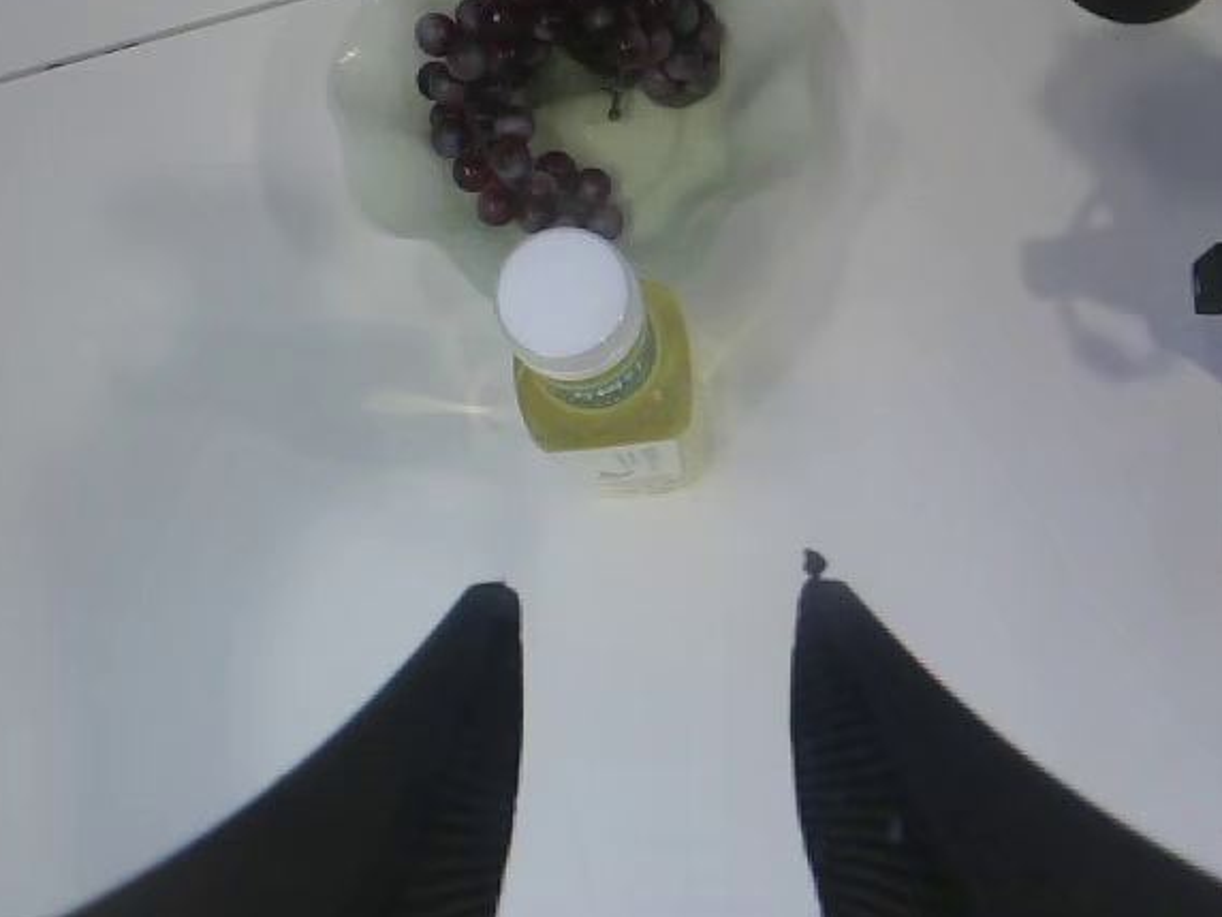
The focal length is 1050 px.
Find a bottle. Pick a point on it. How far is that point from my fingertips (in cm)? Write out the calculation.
Where the fingertips would meet: pixel (655, 659), depth ≈ 12.0 cm
Bottle: pixel (599, 336), depth ≈ 28.4 cm
Ahead = object depth - fingertip depth = 28.4 - 12.0 = 16.4 cm
Right of the fingertips ≈ -1.2 cm
Down from the fingertips ≈ -4.4 cm
Total distance = sqrt(ahead^2 + right^2 + down^2) = sqrt(16.4^2 + (-1.2)^2 + (-4.4)^2) = 17.0 cm
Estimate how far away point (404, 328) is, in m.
0.510
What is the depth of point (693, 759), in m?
0.448
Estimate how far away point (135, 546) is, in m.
0.501
